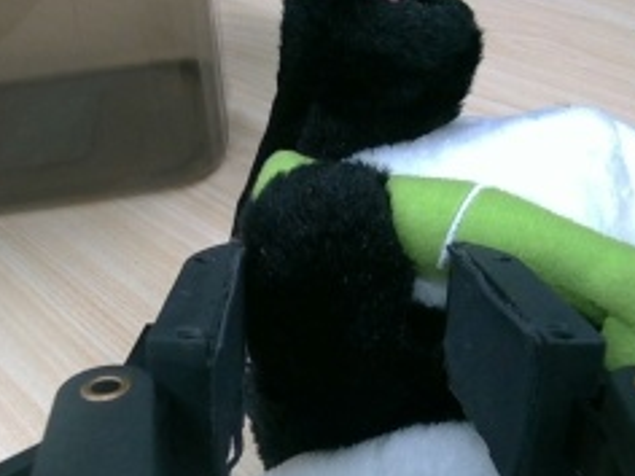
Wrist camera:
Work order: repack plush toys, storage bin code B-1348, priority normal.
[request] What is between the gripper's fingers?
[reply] Part of a black and white plush toy
[request] Please report the distance between the lens and the spot at pixel (162, 108). In inches, please. Digits only.
[reply] 9.8
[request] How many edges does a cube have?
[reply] A cube has twelve edges.
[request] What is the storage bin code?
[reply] The storage bin code is B-1348.
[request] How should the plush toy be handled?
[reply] Grip it gently around its soft body
[request] Given the spot at pixel (477, 98) and the bright green stitched bamboo stalk at (614, 281), return the one farther from the camera.
[reply] spot at pixel (477, 98)
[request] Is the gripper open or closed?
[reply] The gripper is open, with its two fingers spread apart.
